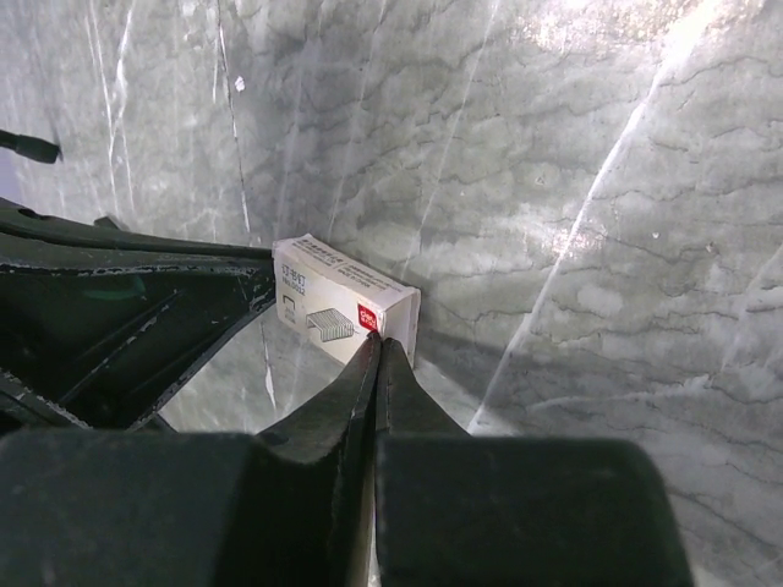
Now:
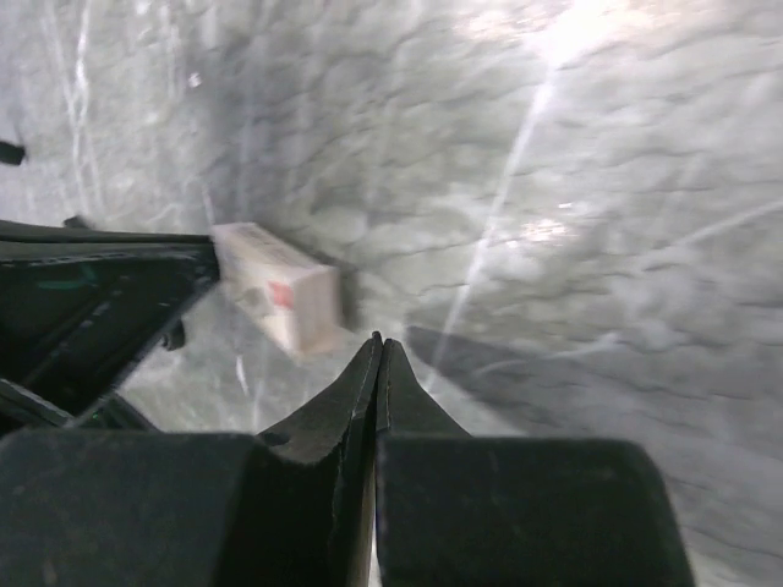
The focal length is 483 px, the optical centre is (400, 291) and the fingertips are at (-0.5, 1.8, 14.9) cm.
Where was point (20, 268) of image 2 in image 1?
[67, 277]
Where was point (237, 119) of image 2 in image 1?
[284, 125]
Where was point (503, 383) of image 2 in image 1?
[566, 420]
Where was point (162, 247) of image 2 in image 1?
[218, 261]
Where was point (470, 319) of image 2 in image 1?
[532, 350]
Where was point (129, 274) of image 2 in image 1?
[182, 288]
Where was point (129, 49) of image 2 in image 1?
[172, 50]
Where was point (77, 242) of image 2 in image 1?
[129, 249]
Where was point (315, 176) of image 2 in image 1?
[365, 189]
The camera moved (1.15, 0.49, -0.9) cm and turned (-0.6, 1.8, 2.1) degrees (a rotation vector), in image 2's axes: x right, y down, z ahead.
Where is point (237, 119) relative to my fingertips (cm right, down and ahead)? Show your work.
Match in image 1: (284, 125)
Lens distortion: small
Corrected for the turn = (284, 125) rotated by (0.6, -1.8, -2.1) degrees = (261, 123)
Shift in x = 261 - 237 = 24 px
Pixels from centre = 261 - 400 = -139 px
Depth = (focal length * move right - pixels from centre * move ahead) / shift = (483 * 1.15 - (-139) * (-0.9)) / 24 = (555.45 - 125.1) / 24 = 430.35 / 24 = 17.9 cm
Right of the camera = (x - centre x) * depth / focal length = (237 - 400) * 17.9 / 483 = -6.0 cm
Down from the camera = (y - centre y) * depth / focal length = (119 - 291) * 17.9 / 483 = -6.4 cm
Offset = (right, down, depth) - fingertips = (-6.0, -6.4, 17.9) - (-0.5, 1.8, 14.9) = (-5.5, -8.2, 3.0) cm
Between the fingers? no
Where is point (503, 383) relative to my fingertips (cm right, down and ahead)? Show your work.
Match in image 1: (566, 420)
Lens distortion: small
Corrected for the turn = (566, 420) rotated by (0.6, -1.8, -2.1) degrees = (553, 407)
Shift in x = 553 - 503 = 50 px
Pixels from centre = 553 - 400 = 153 px
Depth = (focal length * move right - pixels from centre * move ahead) / shift = (483 * 1.15 - 153 * (-0.9)) / 50 = (555.45 - (-137.7)) / 50 = 693.15 / 50 = 13.9 cm
Right of the camera = (x - centre x) * depth / focal length = (503 - 400) * 13.9 / 483 = 3.0 cm
Down from the camera = (y - centre y) * depth / focal length = (383 - 291) * 13.9 / 483 = 2.6 cm
Offset = (right, down, depth) - fingertips = (3.0, 2.6, 13.9) - (-0.5, 1.8, 14.9) = (3.5, 0.8, -1.0) cm
Between the fingers? maybe
